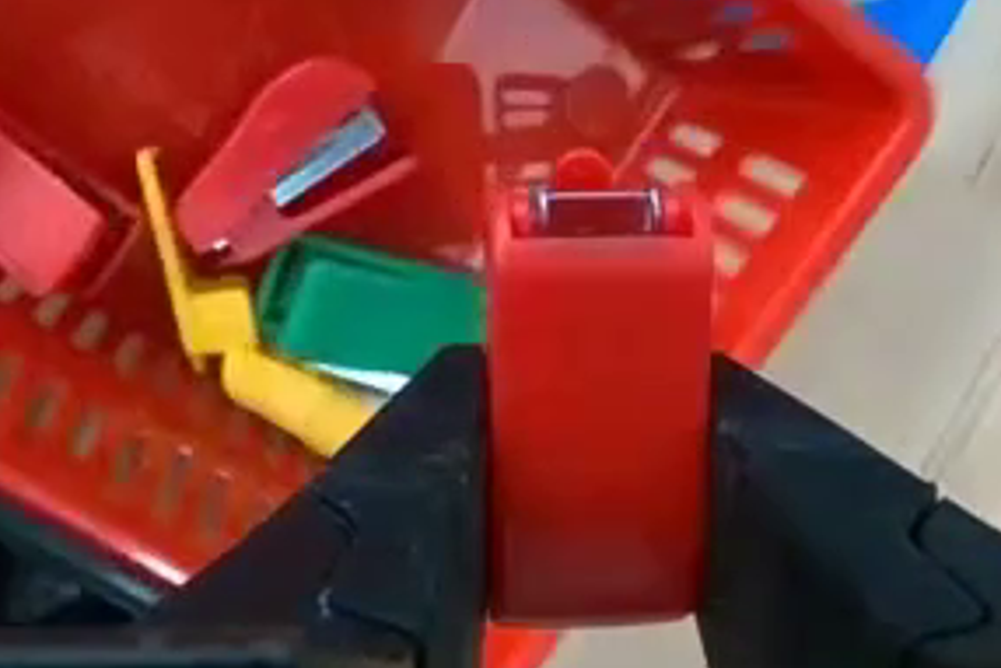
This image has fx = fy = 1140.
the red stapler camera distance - 88 mm.
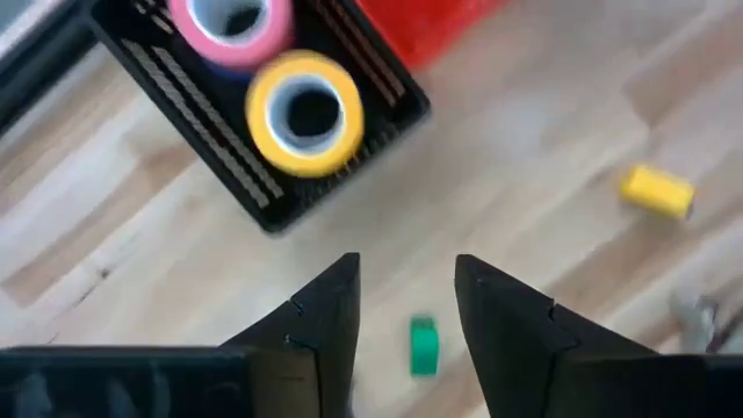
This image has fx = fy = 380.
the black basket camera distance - 213 mm.
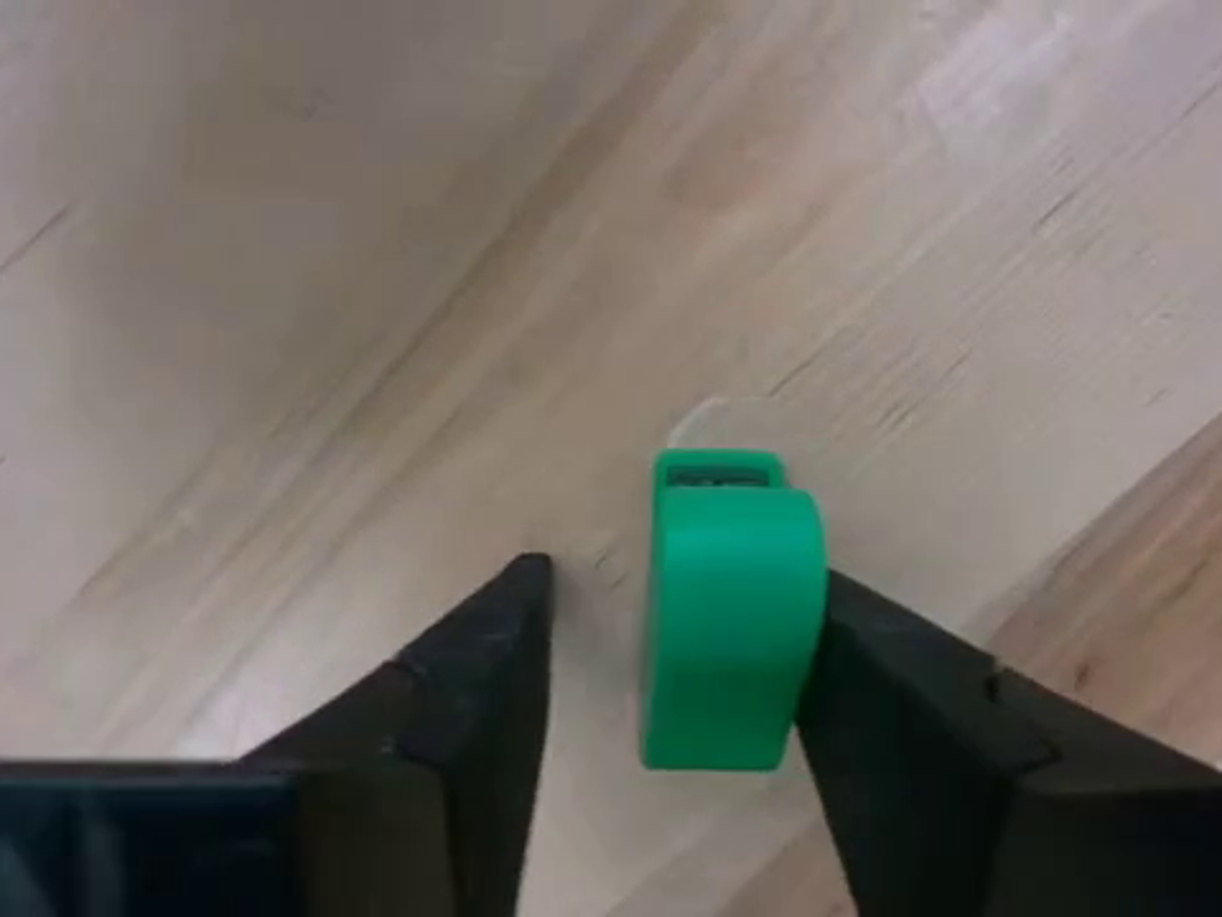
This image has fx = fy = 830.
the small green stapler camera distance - 80 mm.
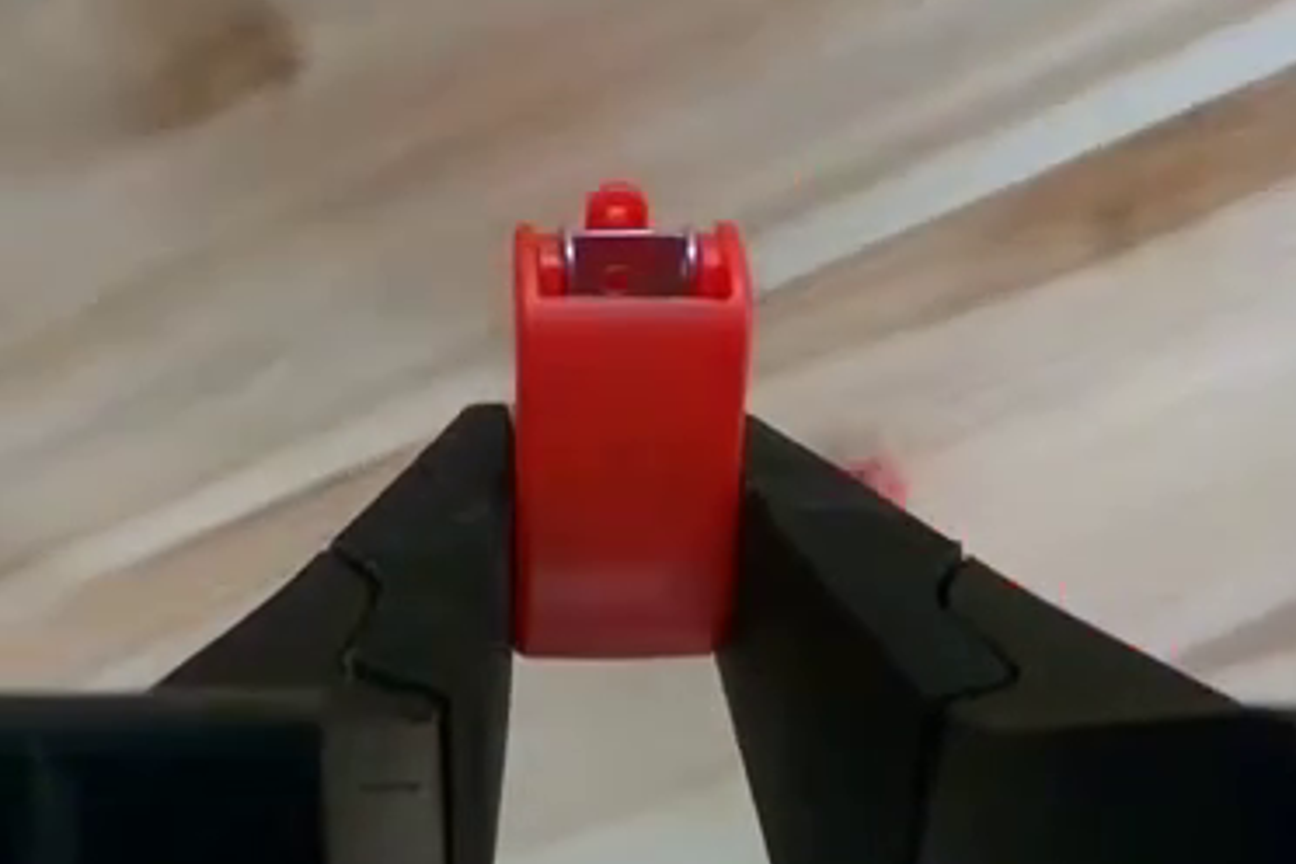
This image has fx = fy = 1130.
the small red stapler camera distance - 81 mm.
